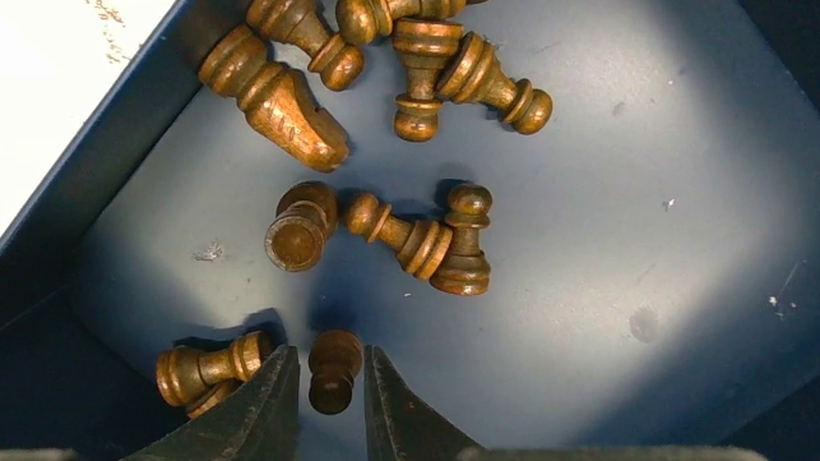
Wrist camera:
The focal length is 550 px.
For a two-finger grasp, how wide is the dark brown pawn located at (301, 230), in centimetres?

1.3 cm

